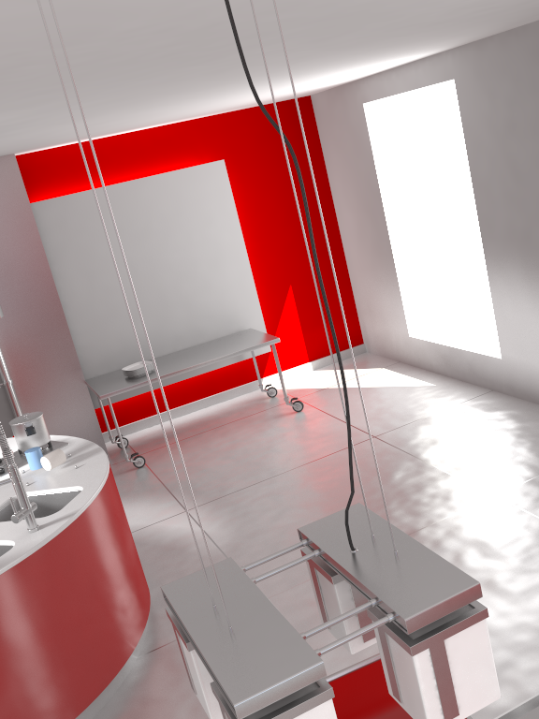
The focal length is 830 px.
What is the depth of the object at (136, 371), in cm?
686.0
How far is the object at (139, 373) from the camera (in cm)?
686.3
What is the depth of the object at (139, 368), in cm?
685.2
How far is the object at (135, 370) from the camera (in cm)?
685.8
